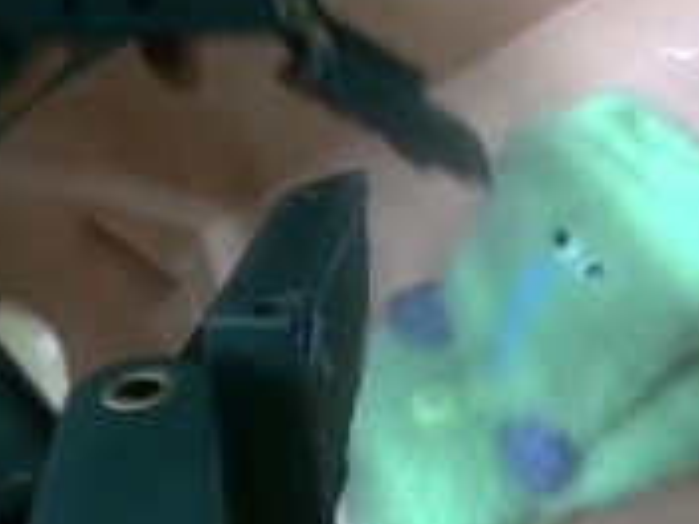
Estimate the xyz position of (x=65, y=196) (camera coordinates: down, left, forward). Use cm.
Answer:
(-1.9, 8.0, 25.6)

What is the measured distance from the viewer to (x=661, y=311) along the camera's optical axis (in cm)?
17.1

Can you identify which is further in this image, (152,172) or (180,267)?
(180,267)

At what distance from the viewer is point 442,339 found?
7.76 inches

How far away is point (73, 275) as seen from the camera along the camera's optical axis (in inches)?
10.05

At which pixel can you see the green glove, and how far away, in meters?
[573, 248], 0.186 meters

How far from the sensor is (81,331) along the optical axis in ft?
0.80

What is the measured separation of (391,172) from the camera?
0.28m

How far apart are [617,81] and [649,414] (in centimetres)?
12.2

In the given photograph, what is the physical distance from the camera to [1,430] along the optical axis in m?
0.13

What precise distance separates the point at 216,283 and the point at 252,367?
212 millimetres

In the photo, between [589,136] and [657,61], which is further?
[657,61]

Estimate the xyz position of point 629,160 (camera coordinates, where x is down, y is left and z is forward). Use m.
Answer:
(-0.023, -0.063, 0.187)

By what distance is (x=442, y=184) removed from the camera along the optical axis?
26.4cm

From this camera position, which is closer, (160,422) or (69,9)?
(160,422)

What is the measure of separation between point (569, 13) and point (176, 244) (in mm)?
149

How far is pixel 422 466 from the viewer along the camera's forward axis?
0.605ft
